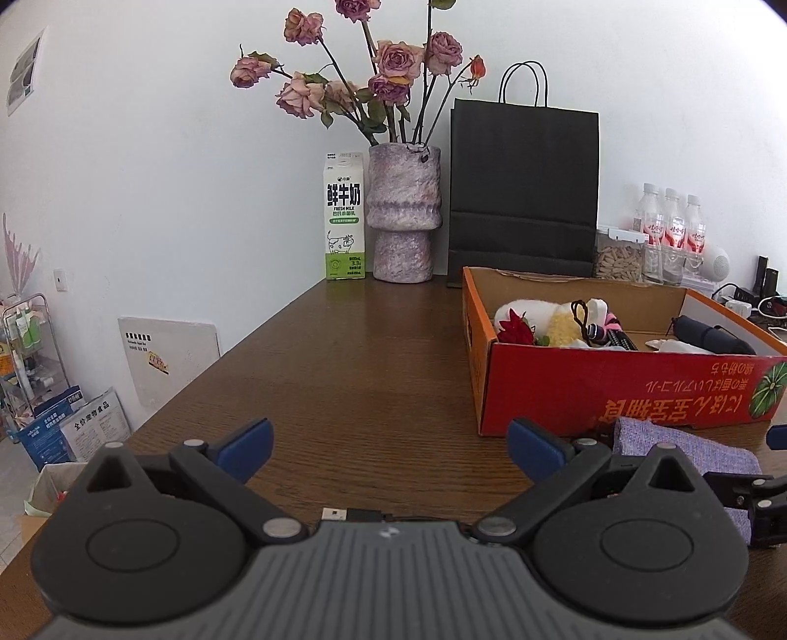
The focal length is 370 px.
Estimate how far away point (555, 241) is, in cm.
56.6
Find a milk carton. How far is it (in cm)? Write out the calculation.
Pixel: (344, 216)
Edge pixels: (324, 216), (364, 216)
Size in pixels = 364 - 324 = 40 px
Real size ≈ 7.2 cm
Depth = focal length × real size / size in pixels = 370 × 7.2 / 40 = 66.6 cm
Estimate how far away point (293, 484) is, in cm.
20.3
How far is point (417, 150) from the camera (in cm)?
54.8
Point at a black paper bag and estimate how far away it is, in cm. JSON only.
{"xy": [524, 187], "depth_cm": 54.9}
